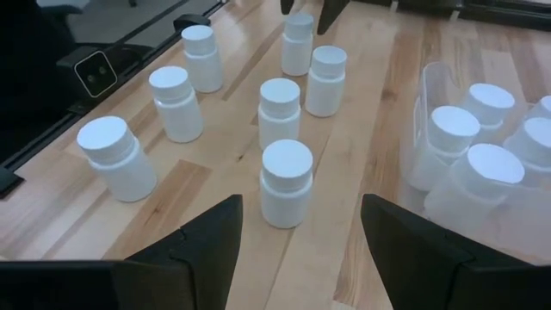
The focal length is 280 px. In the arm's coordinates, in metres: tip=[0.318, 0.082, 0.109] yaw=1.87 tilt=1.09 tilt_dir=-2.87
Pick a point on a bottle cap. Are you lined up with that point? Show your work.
Bottle cap: at (330, 56)
Spot straight below the gripper: (282, 296)
Offset right in the picture ≈ 0.047 m
Offset up in the picture ≈ 0.208 m
Picture right, in the arm's axes = (cos(yaw), sin(yaw)) = (cos(1.87), sin(1.87)) = (-0.295, 0.956)
Picture up, in the arm's axes = (-sin(yaw), cos(yaw)) = (-0.956, -0.295)
Move = offset right × picture right + offset up × picture up = 0.047 × (-0.295, 0.956) + 0.208 × (-0.956, -0.295) = (-0.213, -0.016) m
New position = tip + move = (0.318, 0.082) + (-0.213, -0.016) = (0.105, 0.066) m
Distance to move = √((-0.213)² + (-0.016)²) = 0.214 m
Lined up (within 0.02 m)? 0.214 ≥ 0.02, so no
